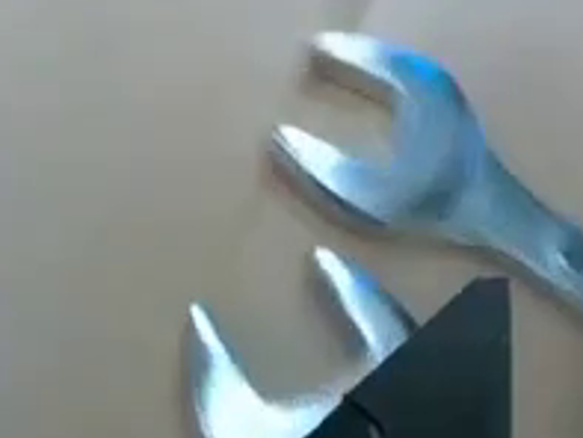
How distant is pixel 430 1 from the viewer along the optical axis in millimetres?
146

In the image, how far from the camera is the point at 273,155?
127 mm

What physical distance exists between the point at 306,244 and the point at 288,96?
0.072ft

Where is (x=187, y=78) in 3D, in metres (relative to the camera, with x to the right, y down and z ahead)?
(-0.013, -0.018, 0.130)

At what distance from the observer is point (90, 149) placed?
0.401ft

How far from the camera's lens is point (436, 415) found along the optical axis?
0.238 ft

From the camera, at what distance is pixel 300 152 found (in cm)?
12.6

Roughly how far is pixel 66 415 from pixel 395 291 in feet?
0.128

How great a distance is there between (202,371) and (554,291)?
0.153 feet

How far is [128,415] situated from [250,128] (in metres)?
0.039

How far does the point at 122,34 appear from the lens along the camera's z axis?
131 mm

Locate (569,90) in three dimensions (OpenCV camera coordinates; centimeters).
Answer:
(4.3, -2.0, 14.4)

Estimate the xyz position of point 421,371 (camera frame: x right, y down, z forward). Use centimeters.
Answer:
(1.1, 1.3, 8.0)

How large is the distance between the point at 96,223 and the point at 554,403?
0.193 feet

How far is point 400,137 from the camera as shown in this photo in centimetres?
13.2

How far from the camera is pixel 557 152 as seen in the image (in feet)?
0.451

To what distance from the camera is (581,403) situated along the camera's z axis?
4.70 inches

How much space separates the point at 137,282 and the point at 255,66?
0.035 m
